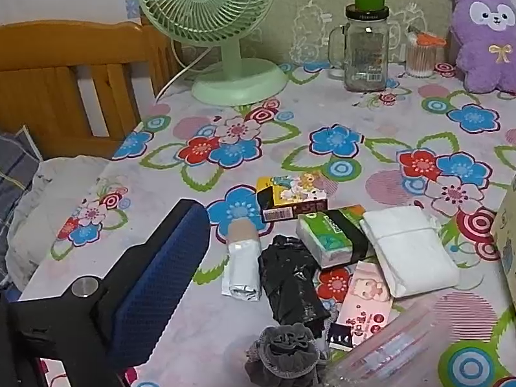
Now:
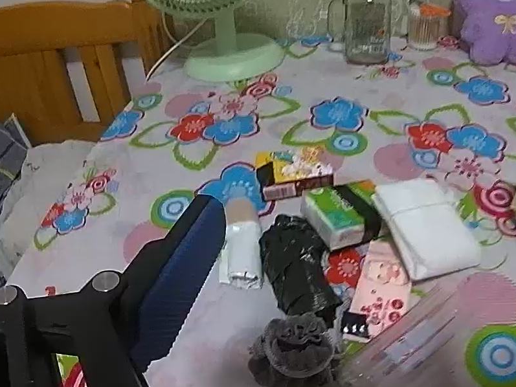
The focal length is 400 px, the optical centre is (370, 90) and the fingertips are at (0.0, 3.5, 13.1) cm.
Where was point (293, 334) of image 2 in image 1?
[284, 341]
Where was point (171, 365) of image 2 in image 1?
[176, 366]
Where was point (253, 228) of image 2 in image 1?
[253, 246]
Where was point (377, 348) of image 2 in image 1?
[357, 355]
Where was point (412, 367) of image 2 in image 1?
[388, 373]
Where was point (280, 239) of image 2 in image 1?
[277, 257]
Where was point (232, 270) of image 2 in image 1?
[234, 283]
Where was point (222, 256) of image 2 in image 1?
[224, 271]
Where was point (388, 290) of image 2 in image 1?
[371, 306]
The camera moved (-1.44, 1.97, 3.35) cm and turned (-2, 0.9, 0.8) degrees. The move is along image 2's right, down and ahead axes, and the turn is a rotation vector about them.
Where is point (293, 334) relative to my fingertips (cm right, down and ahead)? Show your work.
Same point in image 1: (284, 341)
Lens distortion: too large to triangulate
Depth by eye ≈ 19.2 cm
Right of the camera ≈ -4.3 cm
Down from the camera ≈ 13.8 cm
From the fingertips = (right, down, depth) - fingertips = (-4.3, 13.8, 19.2) - (0.0, 3.5, 13.1) = (-4.3, 10.3, 6.1) cm
Between the fingers? no
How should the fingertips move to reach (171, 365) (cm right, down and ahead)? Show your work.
Same point in image 1: (176, 366)
Lens distortion: too large to triangulate
Depth by eye ≈ 20.2 cm
Right of the camera ≈ -13.9 cm
Down from the camera ≈ 19.2 cm
From the fingertips = (right, down, depth) - fingertips = (-13.9, 19.2, 20.2) - (0.0, 3.5, 13.1) = (-13.9, 15.7, 7.1) cm
Between the fingers? no
